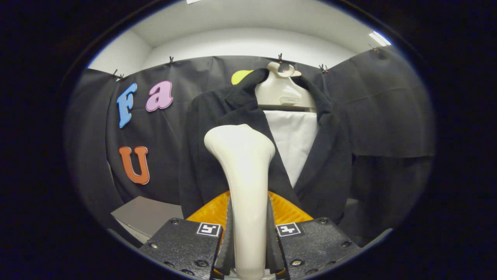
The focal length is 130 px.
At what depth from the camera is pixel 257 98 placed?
232 millimetres

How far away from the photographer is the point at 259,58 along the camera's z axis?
27.55 inches

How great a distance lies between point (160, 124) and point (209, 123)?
24.09 inches

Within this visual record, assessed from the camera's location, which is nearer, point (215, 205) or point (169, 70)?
point (215, 205)

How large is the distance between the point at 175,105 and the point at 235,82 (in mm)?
385

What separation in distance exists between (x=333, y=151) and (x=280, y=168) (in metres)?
0.120

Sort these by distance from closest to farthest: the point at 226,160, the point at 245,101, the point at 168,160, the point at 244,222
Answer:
the point at 244,222 < the point at 226,160 < the point at 245,101 < the point at 168,160

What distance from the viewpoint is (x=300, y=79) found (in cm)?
26.3

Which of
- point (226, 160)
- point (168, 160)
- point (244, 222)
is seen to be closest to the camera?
point (244, 222)

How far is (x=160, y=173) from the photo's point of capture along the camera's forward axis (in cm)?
58.7

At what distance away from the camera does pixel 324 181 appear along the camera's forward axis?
0.194 meters

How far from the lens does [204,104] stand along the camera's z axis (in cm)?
21.2

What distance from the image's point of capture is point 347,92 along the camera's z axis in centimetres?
56.0

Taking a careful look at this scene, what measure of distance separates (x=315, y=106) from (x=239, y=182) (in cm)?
23.5

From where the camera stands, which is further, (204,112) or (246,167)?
(204,112)

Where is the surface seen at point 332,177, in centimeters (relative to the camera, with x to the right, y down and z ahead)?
(16.7, 8.6, 19.6)

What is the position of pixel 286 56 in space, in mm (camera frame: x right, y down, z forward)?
(296, -770, 740)

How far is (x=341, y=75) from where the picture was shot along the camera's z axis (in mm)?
566

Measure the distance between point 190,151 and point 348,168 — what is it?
1.053 ft

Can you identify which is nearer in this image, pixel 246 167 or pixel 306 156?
pixel 246 167

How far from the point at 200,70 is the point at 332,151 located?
2.723 ft

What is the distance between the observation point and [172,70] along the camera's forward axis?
610mm

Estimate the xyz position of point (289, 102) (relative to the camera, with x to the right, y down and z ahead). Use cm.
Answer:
(8.3, -8.8, 23.4)
